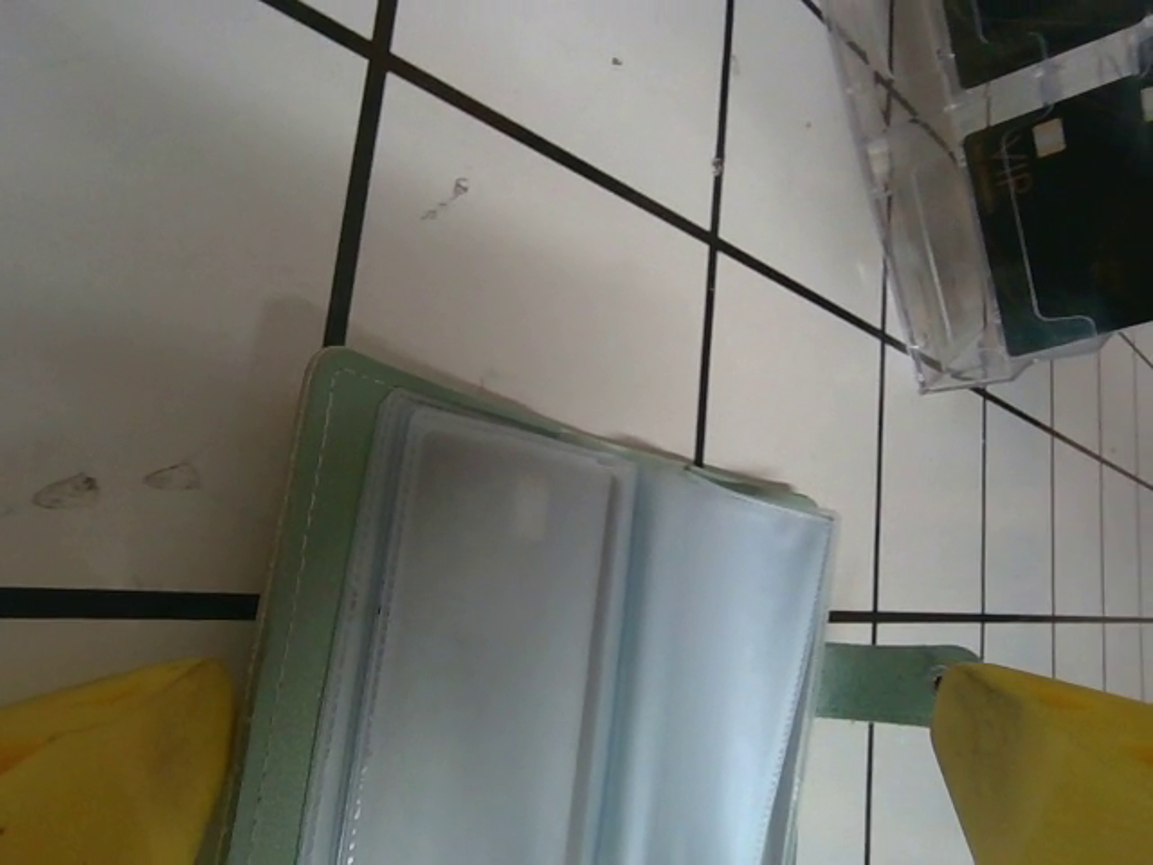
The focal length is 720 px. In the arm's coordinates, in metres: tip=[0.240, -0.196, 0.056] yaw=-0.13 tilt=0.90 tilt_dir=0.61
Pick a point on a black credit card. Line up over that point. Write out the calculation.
Black credit card: at (1063, 172)
Spot straight below the gripper: (420, 649)
Offset right in the image: about 0.220 m
Offset up in the image: about 0.141 m
Image right, in the arm's axes = (cos(yaw), sin(yaw)) = (cos(-0.13), sin(-0.13)) = (0.992, -0.130)
Image up, in the arm's axes = (-sin(yaw), cos(yaw)) = (0.130, 0.992)
Move = offset right * image right + offset up * image up = 0.220 * (0.992, -0.130) + 0.141 * (0.130, 0.992) = (0.237, 0.111) m
Goal = tip + move = (0.240, -0.196) + (0.237, 0.111) = (0.477, -0.085) m
Length of the move = sqrt(0.237^2 + 0.111^2) = 0.262 m
Already lined up (within 0.02 m)? 0.262 >= 0.02, so no
